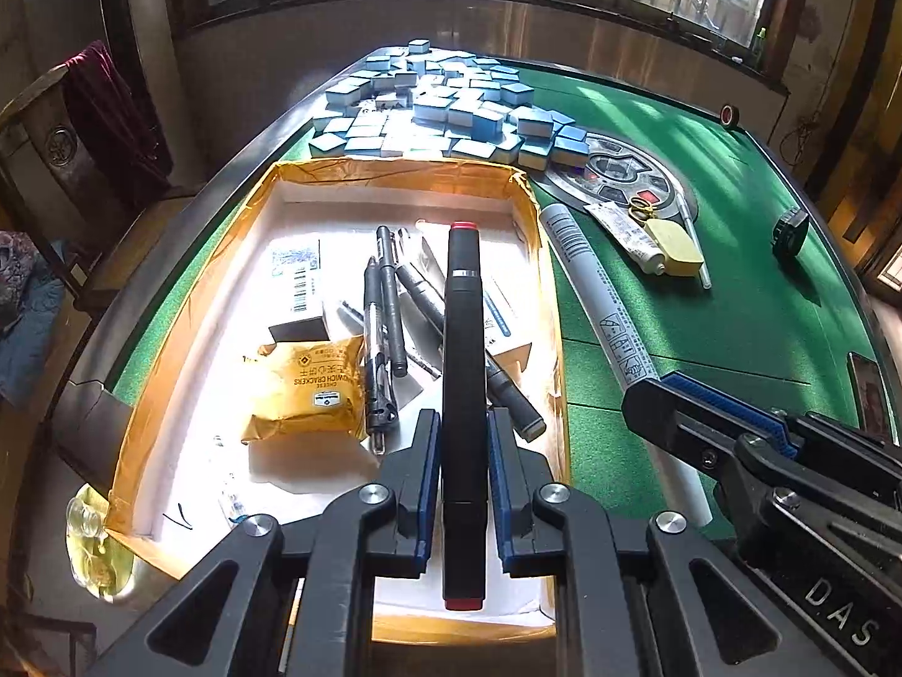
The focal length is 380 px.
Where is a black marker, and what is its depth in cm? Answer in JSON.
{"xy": [464, 317], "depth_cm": 13.7}
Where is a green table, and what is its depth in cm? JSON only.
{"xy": [729, 317], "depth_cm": 28.6}
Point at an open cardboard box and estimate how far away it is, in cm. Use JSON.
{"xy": [394, 168], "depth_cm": 30.9}
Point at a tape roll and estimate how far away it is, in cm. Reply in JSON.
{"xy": [730, 117], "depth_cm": 58.7}
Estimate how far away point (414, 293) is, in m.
0.23
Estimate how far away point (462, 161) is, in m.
0.30
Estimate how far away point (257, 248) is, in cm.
26.9
